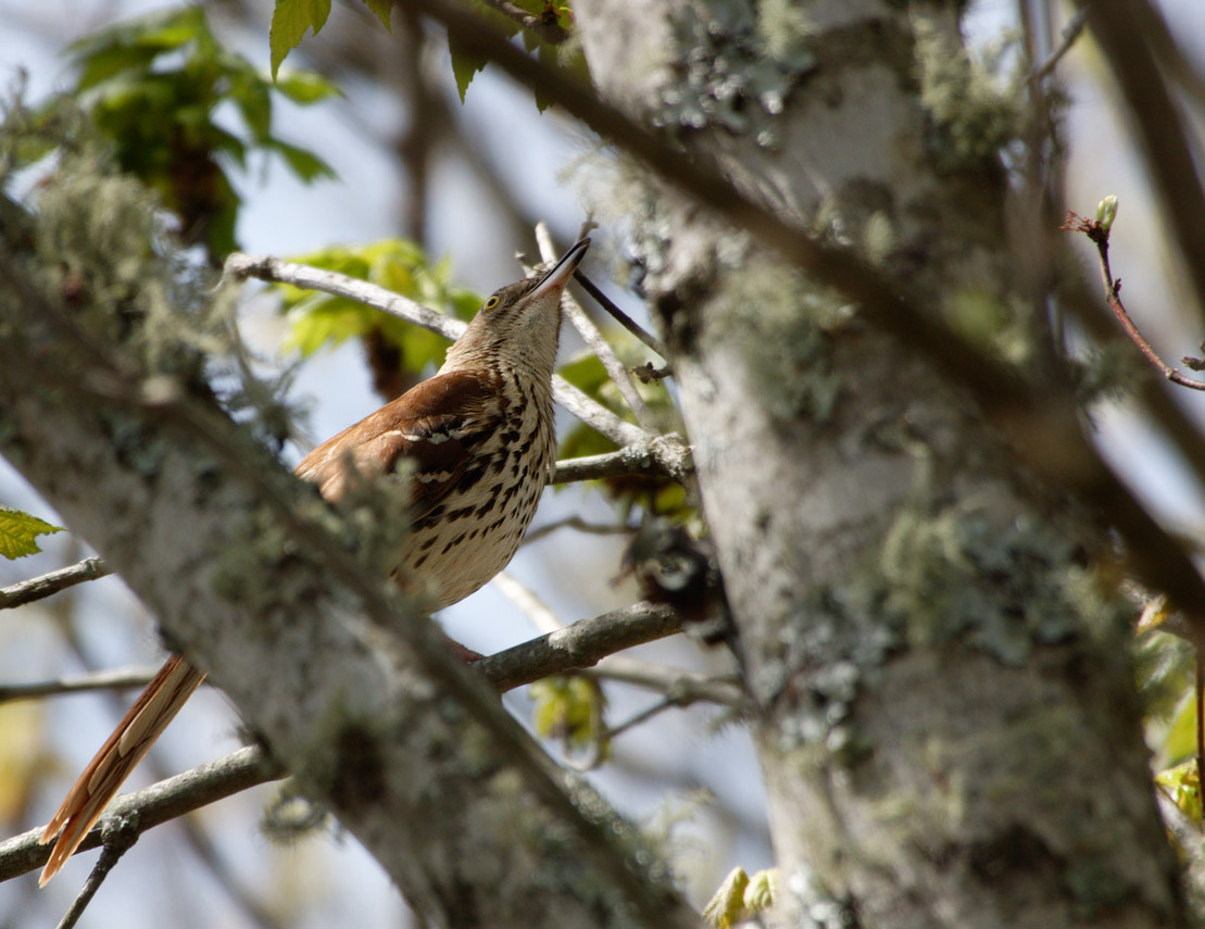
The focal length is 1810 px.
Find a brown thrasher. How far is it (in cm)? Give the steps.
Pixel: (449, 504)
Edges: (44, 870), (588, 243)
Size in pixels = sqrt((588 - 44)^2 + (870 - 243)^2) = 830 px
Actual size ≈ 27.8 cm
Depth = focal length * actual size / size in pixels = 1810 * 27.8 / 830 = 60.6 cm
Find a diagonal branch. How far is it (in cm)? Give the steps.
Pixel: (418, 317)
Edges: (230, 255), (645, 436)
Size in pixels = sqrt((645 - 230)^2 + (436 - 255)^2) = 453 px
Actual size ≈ 13.7 cm
Depth = focal length * actual size / size in pixels = 1810 * 13.7 / 453 = 54.7 cm
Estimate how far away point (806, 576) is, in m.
0.335
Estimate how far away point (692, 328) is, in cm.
34.9
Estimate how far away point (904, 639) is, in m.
0.330
